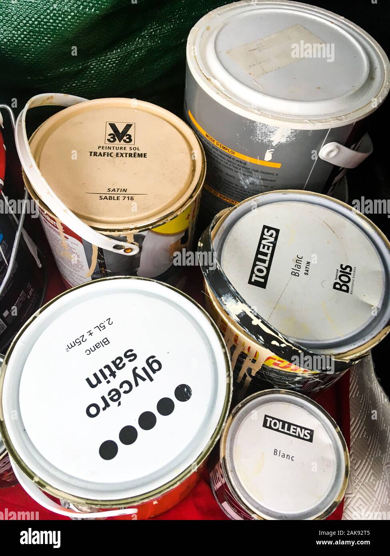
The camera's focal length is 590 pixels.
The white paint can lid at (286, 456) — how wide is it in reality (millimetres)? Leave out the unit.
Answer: 101
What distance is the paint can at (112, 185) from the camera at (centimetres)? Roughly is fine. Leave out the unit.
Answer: 52
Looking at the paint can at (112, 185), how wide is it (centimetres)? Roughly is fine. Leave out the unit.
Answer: 16
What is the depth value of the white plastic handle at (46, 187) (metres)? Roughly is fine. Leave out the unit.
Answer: 0.49
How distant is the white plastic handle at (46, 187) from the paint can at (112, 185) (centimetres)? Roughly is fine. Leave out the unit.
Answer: 6
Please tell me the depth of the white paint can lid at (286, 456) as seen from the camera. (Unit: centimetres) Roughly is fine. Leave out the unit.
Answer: 49
